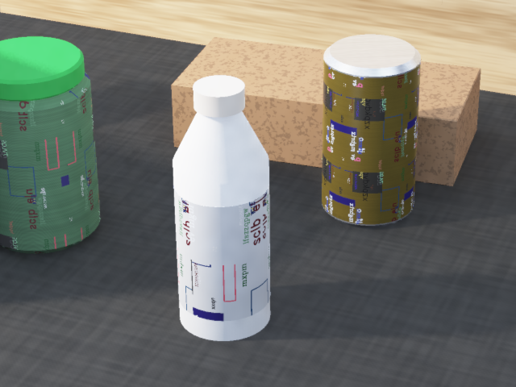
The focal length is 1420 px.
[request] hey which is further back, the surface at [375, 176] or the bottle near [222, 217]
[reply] the surface at [375, 176]
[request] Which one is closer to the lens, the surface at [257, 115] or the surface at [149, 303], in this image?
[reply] the surface at [149, 303]
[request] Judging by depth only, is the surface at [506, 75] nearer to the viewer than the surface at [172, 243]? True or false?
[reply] false
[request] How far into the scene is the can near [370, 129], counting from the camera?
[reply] around 95.3 centimeters
